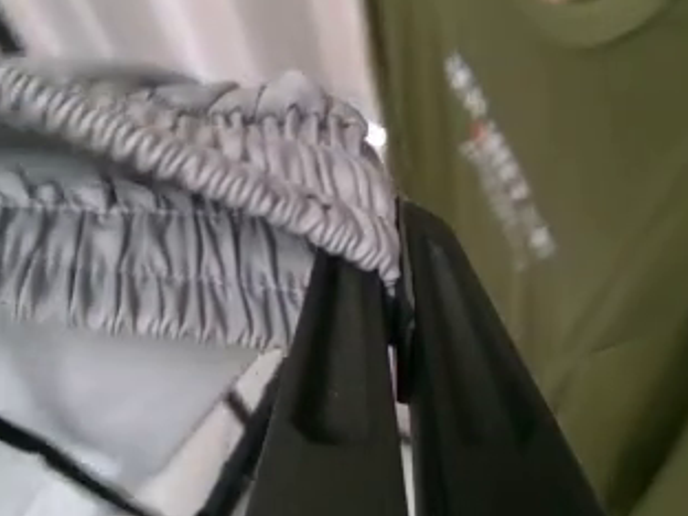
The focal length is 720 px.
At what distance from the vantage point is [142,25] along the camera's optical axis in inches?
57.90

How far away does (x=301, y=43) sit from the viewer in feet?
4.476

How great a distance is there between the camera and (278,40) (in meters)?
1.345

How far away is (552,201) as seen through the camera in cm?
32.1

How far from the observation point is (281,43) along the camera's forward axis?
1.351 meters

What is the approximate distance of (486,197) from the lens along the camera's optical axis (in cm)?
42.1

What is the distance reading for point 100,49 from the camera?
155.3cm

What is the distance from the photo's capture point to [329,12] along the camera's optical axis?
1.306 metres

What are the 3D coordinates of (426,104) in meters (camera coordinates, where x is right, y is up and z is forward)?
(0.055, 0.103, 0.481)

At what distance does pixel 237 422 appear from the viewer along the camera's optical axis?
1181 millimetres
